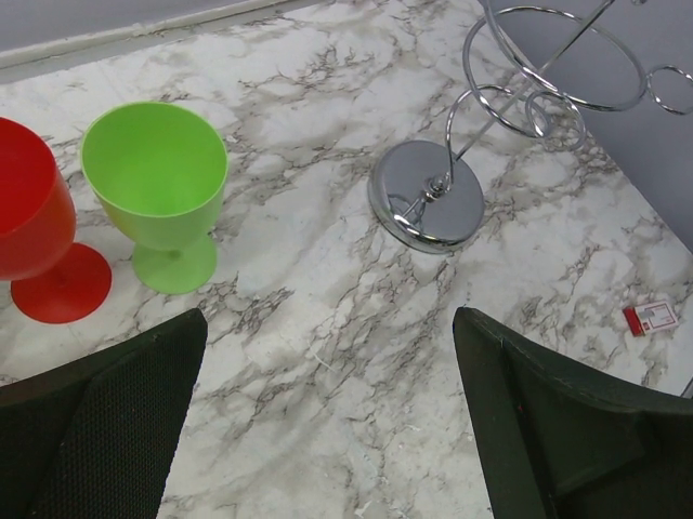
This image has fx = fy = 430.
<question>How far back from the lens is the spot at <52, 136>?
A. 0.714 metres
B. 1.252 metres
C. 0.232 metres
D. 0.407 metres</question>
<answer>D</answer>
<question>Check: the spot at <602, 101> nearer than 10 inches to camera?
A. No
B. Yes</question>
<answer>A</answer>
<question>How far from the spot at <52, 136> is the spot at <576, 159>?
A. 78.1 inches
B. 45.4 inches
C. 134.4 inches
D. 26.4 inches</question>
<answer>D</answer>
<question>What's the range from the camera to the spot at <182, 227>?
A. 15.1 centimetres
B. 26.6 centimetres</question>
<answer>B</answer>
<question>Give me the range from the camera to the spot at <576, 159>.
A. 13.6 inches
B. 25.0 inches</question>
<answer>B</answer>
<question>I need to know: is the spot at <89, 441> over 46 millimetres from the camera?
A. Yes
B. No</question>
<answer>A</answer>
